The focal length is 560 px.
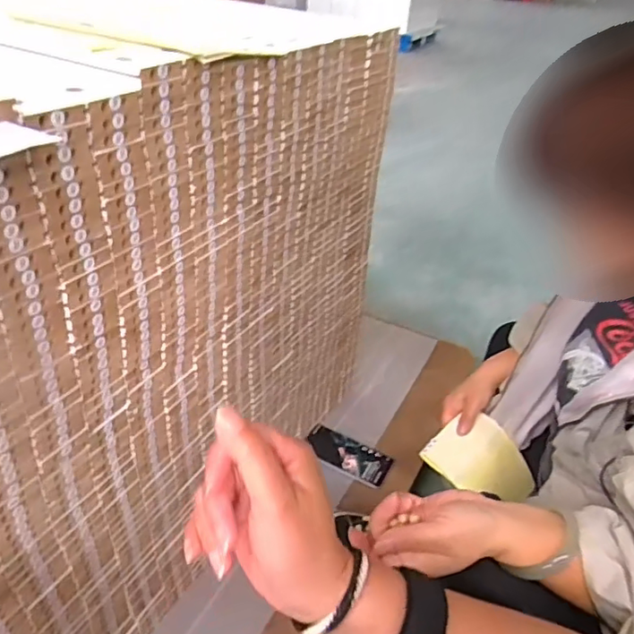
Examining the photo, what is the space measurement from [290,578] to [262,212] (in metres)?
0.43

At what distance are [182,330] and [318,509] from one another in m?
0.31

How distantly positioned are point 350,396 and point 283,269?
0.50m

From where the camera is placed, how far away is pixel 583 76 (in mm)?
534

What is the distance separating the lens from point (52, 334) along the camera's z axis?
1.393 ft

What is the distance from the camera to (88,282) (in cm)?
43.9

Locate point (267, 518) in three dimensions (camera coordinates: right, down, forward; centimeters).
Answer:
(-2.6, 10.7, 29.5)

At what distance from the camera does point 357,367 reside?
1199mm

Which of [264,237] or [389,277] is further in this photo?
[389,277]

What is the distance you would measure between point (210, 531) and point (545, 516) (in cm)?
31.1

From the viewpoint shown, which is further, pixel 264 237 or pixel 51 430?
pixel 264 237

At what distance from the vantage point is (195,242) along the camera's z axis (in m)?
0.55

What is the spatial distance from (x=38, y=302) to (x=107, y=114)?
0.473ft

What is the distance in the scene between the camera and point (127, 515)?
0.61 m

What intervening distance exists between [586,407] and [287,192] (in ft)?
1.34

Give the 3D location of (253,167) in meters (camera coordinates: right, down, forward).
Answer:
(-0.067, -0.159, 0.590)

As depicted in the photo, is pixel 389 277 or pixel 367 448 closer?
pixel 367 448

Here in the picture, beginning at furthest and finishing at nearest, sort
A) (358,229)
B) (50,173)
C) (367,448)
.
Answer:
1. (367,448)
2. (358,229)
3. (50,173)

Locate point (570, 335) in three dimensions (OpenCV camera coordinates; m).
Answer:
(0.341, 0.025, 0.748)

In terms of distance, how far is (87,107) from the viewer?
0.38m

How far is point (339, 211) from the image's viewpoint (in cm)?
83.2

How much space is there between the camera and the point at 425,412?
114.4 cm

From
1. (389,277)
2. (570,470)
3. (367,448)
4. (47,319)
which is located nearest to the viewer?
(47,319)
